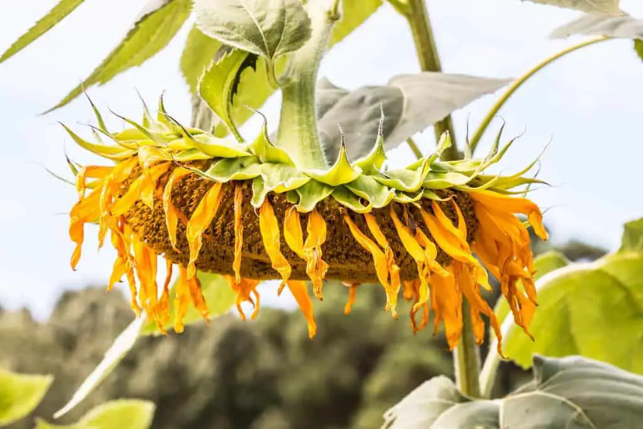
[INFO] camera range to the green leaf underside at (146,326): 84.7 cm
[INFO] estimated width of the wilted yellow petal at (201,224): 1.0 cm
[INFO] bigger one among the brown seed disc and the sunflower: the sunflower
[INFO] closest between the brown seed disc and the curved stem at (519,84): the brown seed disc
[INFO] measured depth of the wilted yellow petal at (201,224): 61.0 cm
